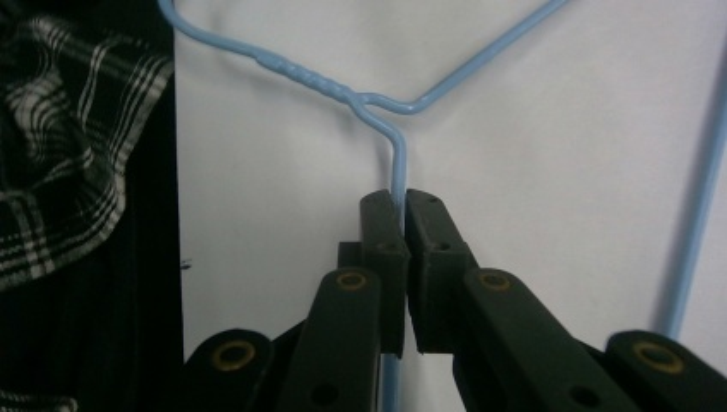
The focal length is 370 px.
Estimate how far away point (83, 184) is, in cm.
17.8
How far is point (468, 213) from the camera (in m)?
0.127
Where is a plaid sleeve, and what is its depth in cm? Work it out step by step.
Position in the image: (84, 78)
Edge pixels: (86, 31), (86, 253)
Apparent size = 253 - 31 = 222 px
Physical size ~ 10.9 cm
Distance from the camera = focal length * physical size / apparent size = 370 * 10.9 / 222 = 18.2 cm
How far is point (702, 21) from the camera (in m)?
0.149
